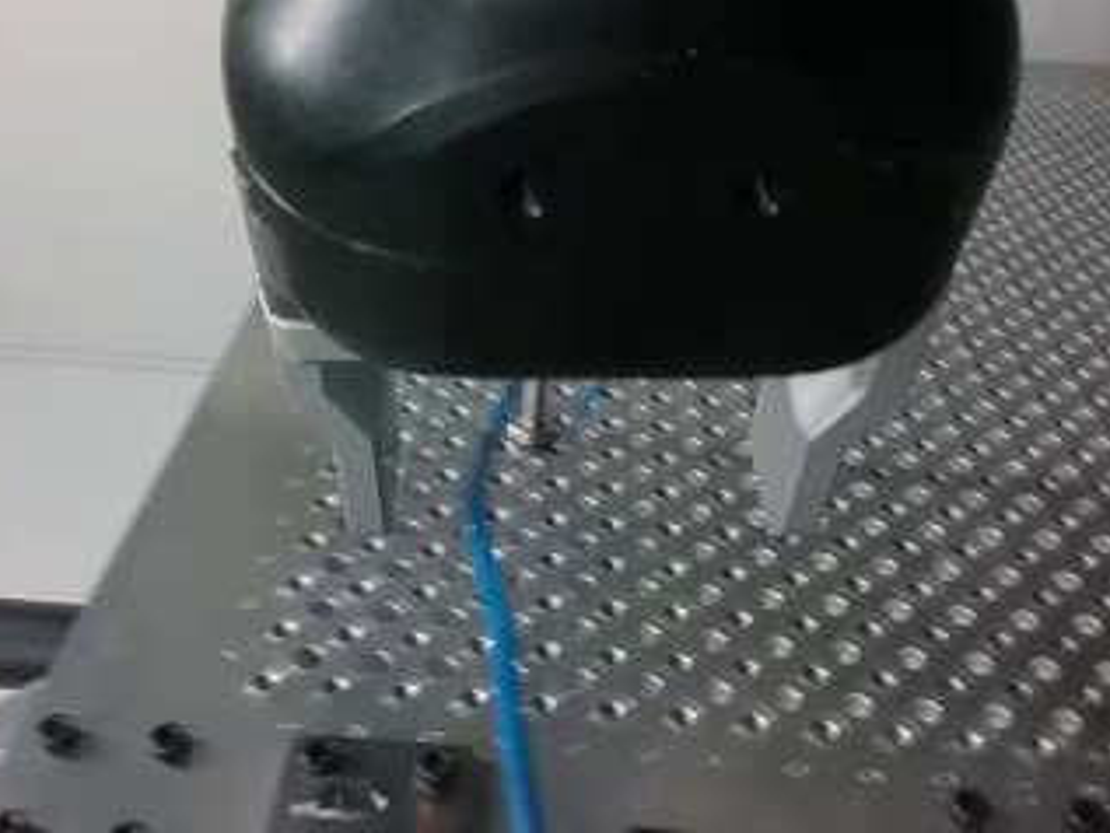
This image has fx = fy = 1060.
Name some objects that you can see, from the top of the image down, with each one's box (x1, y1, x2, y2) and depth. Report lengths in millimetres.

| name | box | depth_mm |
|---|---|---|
| blue cable | [466, 382, 543, 833] | 288 |
| metal post | [515, 382, 553, 452] | 402 |
| black bolt | [35, 714, 88, 760] | 285 |
| black bolt | [151, 721, 196, 766] | 285 |
| black bolt | [298, 738, 347, 777] | 280 |
| black bolt | [413, 749, 459, 798] | 276 |

